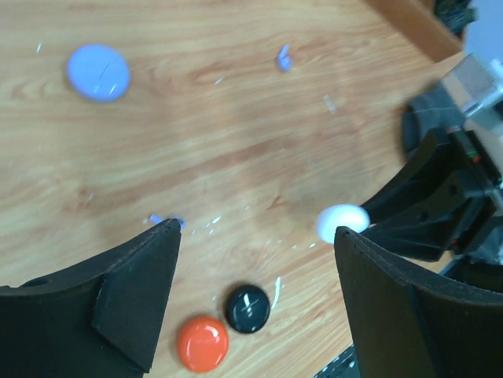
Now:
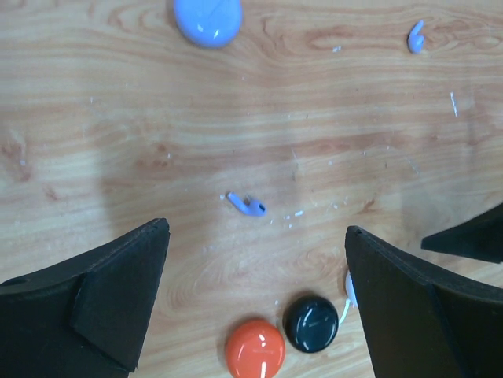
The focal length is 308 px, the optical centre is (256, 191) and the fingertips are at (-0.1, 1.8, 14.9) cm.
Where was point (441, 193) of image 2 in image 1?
[336, 177]
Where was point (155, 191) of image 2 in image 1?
[84, 228]
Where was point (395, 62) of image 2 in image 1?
[271, 81]
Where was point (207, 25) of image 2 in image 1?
[101, 84]
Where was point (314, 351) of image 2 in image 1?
[254, 331]
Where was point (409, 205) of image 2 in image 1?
[312, 192]
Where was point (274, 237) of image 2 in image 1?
[199, 244]
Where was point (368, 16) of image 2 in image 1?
[240, 50]
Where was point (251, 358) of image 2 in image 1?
[200, 351]
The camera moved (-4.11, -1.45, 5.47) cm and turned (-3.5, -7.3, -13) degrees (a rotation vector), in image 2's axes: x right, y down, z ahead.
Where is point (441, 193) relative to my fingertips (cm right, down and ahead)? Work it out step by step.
Match in image 1: (336, 177)
Lens distortion: small
With the camera's turn undone = (336, 177) rotated by (3.5, 7.3, 13) degrees = (383, 181)
Shift in x = 383 - 441 = -58 px
Pixels from centre = 383 - 256 = 127 px
Depth = (focal length × move right - pixels from centre × move ahead) / shift = (308 × (-4.11) - 127 × 5.47) / (-58) = (-1265.88 - 694.69) / (-58) = -1960.57 / (-58) = 33.8 cm
Right of the camera ≈ 20.5 cm
Down from the camera ≈ 0.2 cm
From the fingertips = (right, down, depth) - fingertips = (20.5, 0.2, 33.8) - (-0.1, 1.8, 14.9) = (20.6, -1.6, 18.9) cm
Would the fingertips close on that exact spot? no
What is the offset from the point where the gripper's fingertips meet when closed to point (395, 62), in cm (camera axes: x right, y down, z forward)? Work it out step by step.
Match in image 1: (271, 81)
Lens distortion: small
With the camera's turn undone = (271, 81) rotated by (3.5, 7.3, 13) degrees = (339, 68)
Shift in x = 339 - 395 = -56 px
Pixels from centre = 339 - 256 = 83 px
Depth = (focal length × move right - pixels from centre × move ahead) / shift = (308 × (-4.11) - 83 × 5.47) / (-56) = (-1265.88 - 454.01) / (-56) = -1719.89 / (-56) = 30.7 cm
Right of the camera ≈ 14.1 cm
Down from the camera ≈ -13.0 cm
From the fingertips = (right, down, depth) - fingertips = (14.1, -13.0, 30.7) - (-0.1, 1.8, 14.9) = (14.2, -14.8, 15.8) cm
Would the fingertips close on that exact spot? no
